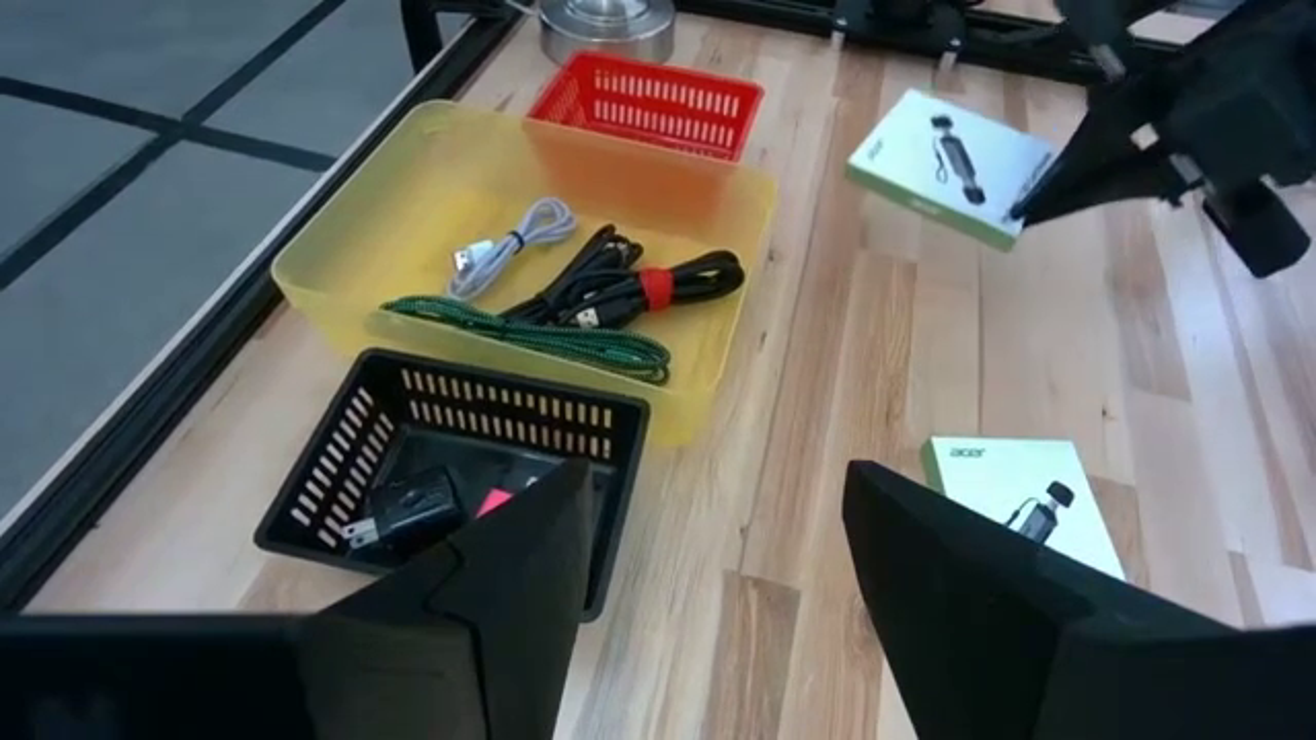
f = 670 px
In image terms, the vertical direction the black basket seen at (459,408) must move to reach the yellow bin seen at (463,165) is up.
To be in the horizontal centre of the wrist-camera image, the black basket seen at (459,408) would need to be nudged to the right.
